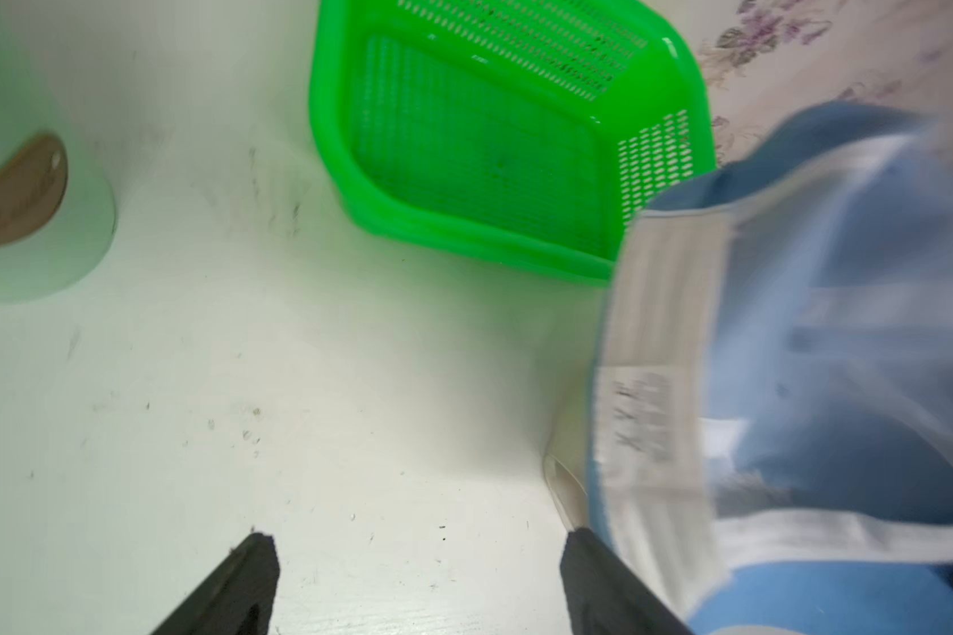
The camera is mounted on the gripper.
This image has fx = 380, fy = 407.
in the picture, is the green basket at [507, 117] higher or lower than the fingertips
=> higher
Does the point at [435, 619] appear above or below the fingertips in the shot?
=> below
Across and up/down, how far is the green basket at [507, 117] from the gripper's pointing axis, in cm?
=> right by 8.7 cm; up by 9.5 cm
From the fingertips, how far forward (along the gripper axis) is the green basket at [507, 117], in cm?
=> around 38.1 cm
